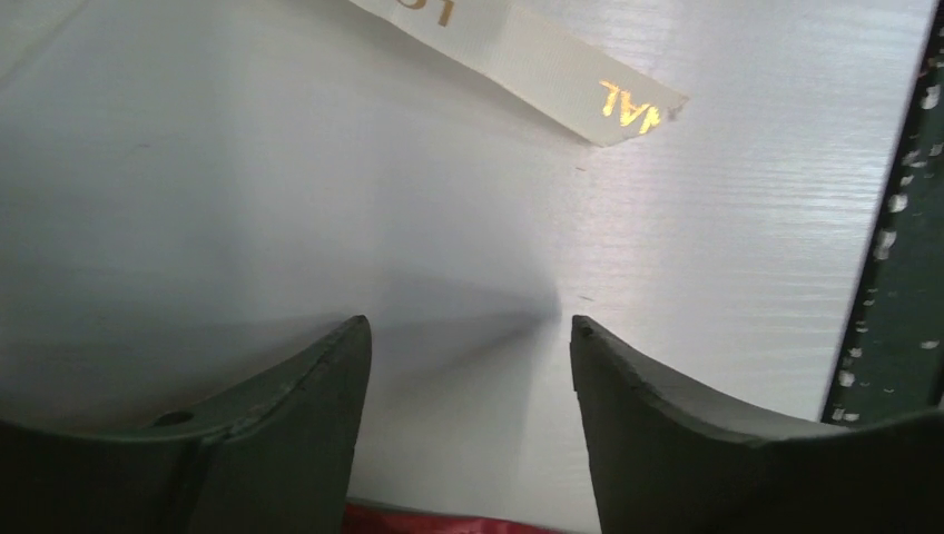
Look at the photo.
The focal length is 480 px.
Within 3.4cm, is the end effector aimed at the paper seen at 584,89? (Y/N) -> N
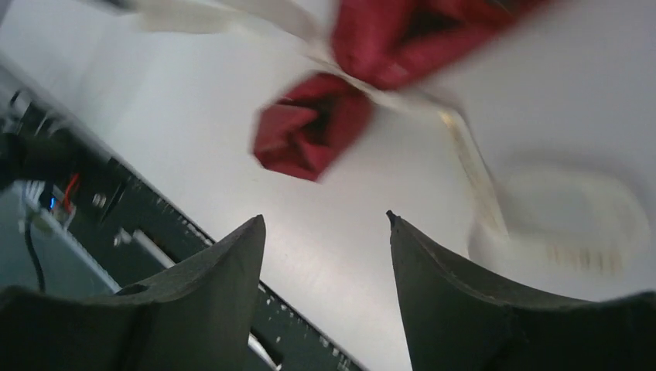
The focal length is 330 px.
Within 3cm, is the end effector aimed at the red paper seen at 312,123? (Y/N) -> N
